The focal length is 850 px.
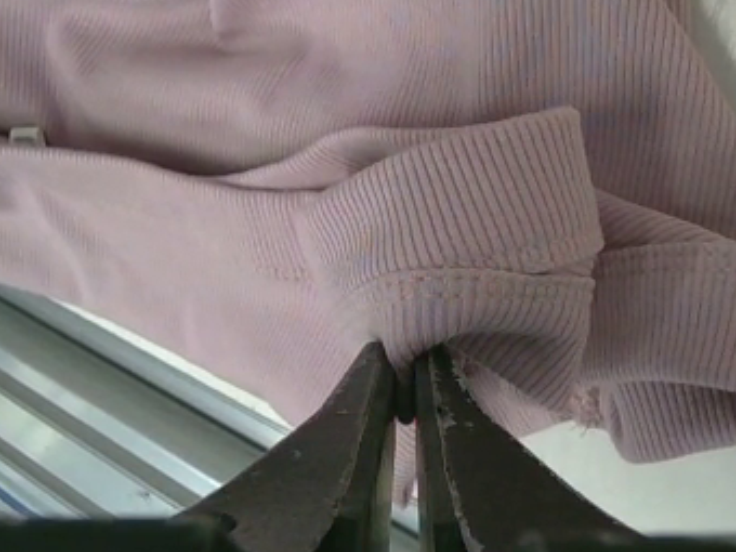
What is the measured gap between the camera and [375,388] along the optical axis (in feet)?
0.387

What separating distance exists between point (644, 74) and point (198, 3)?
0.359ft

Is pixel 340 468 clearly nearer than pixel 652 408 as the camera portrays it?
Yes

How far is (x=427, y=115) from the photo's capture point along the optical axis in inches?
6.82

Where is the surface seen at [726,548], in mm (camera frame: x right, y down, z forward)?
(14, 11, 33)

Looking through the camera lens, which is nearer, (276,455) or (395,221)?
(276,455)

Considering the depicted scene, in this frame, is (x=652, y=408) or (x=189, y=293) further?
(x=189, y=293)

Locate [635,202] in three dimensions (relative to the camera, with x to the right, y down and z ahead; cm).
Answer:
(5.1, -1.4, 15.7)

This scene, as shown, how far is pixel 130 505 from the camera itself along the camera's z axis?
29.9cm

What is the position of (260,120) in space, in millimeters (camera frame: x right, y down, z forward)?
(-24, -36, 197)

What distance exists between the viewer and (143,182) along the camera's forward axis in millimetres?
216

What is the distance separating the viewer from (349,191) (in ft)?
0.484

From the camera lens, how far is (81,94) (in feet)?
0.750

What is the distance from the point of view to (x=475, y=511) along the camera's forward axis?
0.078 metres

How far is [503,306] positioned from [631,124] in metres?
0.047

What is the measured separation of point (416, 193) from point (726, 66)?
6.6 cm

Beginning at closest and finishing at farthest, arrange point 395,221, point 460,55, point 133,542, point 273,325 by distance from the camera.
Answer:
1. point 133,542
2. point 395,221
3. point 460,55
4. point 273,325

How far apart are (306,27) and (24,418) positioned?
207 millimetres

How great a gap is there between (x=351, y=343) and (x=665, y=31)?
77 mm

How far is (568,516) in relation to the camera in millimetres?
77

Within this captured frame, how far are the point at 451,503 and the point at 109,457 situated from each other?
24.3 cm

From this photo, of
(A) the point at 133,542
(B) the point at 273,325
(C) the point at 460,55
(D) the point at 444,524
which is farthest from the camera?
(B) the point at 273,325

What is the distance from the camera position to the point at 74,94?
230 millimetres
